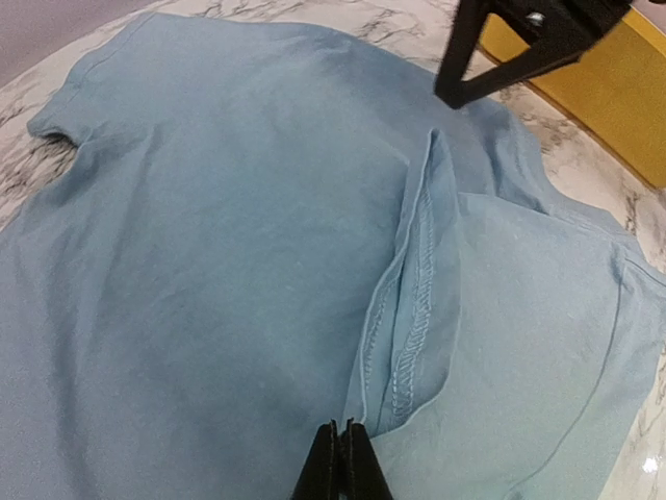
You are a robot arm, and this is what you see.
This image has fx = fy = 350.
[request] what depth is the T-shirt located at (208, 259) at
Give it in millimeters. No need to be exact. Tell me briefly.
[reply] Estimated at 166mm.
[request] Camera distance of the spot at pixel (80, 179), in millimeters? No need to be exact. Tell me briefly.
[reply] Roughly 172mm from the viewpoint.
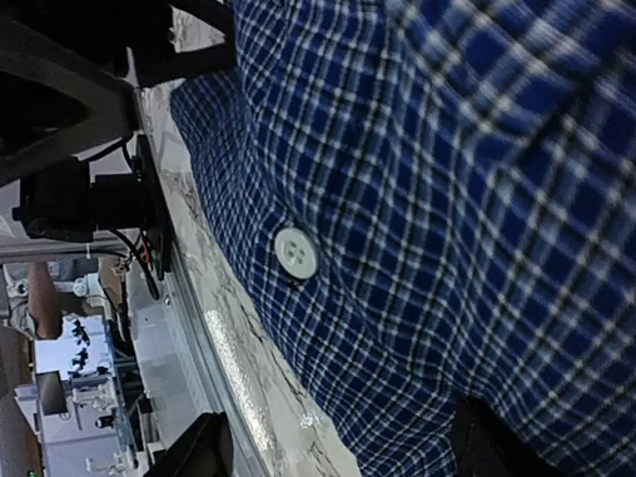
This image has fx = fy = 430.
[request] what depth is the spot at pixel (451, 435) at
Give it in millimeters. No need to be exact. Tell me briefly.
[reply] Estimated at 97mm.
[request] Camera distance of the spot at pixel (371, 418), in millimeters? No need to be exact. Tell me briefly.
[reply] Roughly 117mm from the viewpoint.
